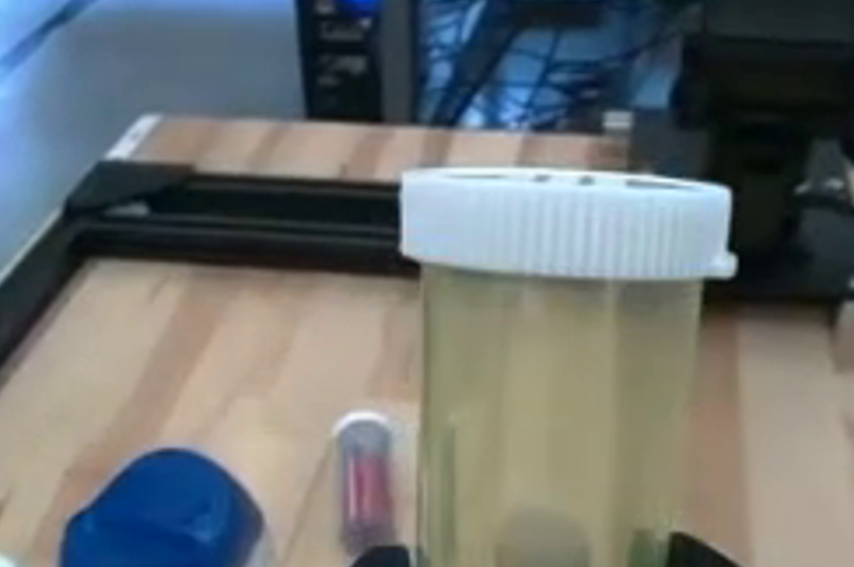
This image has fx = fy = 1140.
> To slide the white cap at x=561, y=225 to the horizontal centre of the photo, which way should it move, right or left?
Left.
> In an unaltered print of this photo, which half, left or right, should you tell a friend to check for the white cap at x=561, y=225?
Right.
